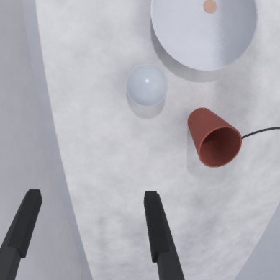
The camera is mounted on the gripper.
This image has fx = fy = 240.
Project the fingertip-to-bowl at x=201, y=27 vector onto the approach axis: how long is it?
a. 16.5 cm
b. 28.9 cm
Answer:
b. 28.9 cm
How far are the gripper fingertips from the coin?
a. 21.5 cm
b. 35.5 cm
Answer:
b. 35.5 cm
In the direction the fingers point, how far is the cup ahead of the jaws?
a. 16.5 cm
b. 25.3 cm
c. 59.9 cm
d. 38.9 cm
Answer:
b. 25.3 cm
